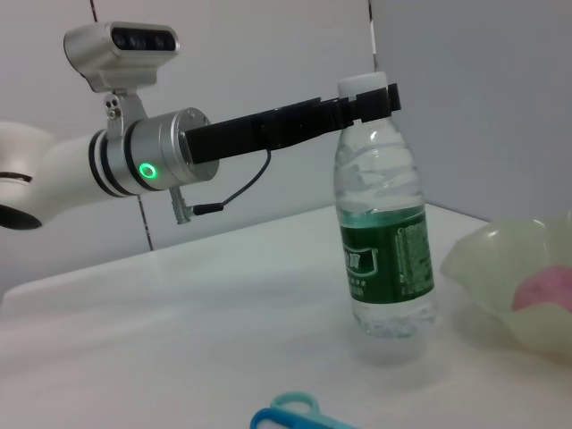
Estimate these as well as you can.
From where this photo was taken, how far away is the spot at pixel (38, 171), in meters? approx. 0.436 meters
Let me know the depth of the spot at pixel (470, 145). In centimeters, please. approx. 69.1 centimeters
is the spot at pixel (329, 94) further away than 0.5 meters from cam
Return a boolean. true
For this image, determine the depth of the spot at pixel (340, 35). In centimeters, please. approx. 82.6 centimeters
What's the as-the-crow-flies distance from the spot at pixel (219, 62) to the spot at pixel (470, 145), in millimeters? approx. 366 millimeters
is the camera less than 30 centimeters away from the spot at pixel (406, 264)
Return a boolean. false
